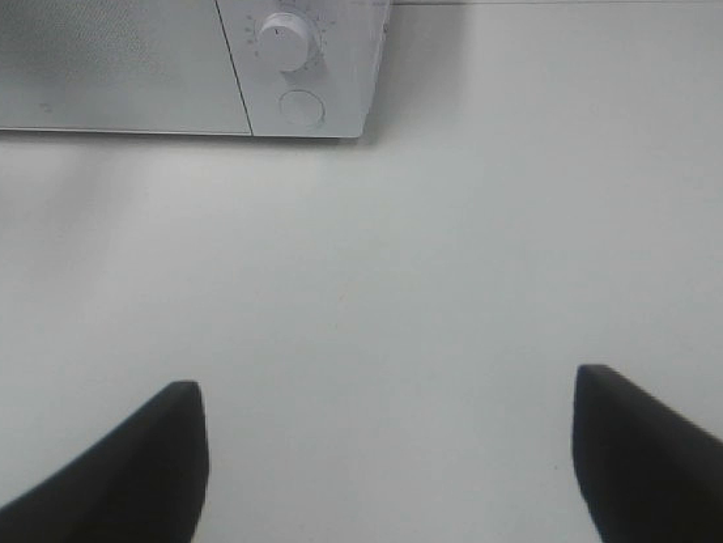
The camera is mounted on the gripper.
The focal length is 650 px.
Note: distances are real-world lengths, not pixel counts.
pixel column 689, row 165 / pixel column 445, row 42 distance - 27 centimetres
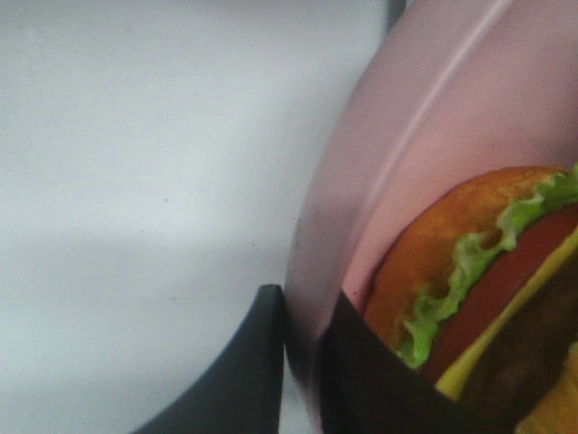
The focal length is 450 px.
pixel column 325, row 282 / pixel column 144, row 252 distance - 13 centimetres
